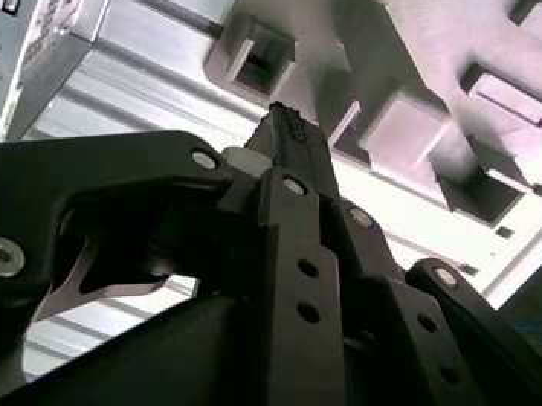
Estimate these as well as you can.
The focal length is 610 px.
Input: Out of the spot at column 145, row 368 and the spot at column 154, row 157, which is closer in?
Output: The spot at column 145, row 368.
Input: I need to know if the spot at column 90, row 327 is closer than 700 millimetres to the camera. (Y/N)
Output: Y.
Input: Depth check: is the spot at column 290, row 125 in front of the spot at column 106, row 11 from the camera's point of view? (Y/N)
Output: Y.
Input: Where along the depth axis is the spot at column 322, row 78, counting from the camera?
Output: 370 millimetres.
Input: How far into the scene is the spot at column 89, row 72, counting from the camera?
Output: 374 millimetres.
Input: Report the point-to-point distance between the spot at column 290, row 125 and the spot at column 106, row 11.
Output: 238 millimetres.
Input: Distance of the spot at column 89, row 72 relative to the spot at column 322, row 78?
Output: 146 millimetres.
